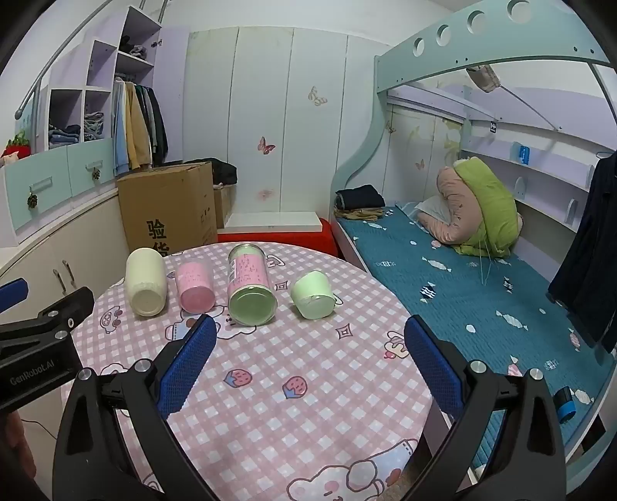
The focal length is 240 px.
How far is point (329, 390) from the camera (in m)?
0.23
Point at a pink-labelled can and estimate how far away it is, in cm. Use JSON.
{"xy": [251, 300], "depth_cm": 30.1}
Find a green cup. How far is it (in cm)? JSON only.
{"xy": [311, 295], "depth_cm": 32.0}
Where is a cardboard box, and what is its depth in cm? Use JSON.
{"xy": [226, 195], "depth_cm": 149.1}
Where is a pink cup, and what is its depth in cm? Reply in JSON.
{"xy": [193, 275], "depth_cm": 32.8}
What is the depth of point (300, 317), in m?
0.35
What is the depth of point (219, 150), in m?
1.51
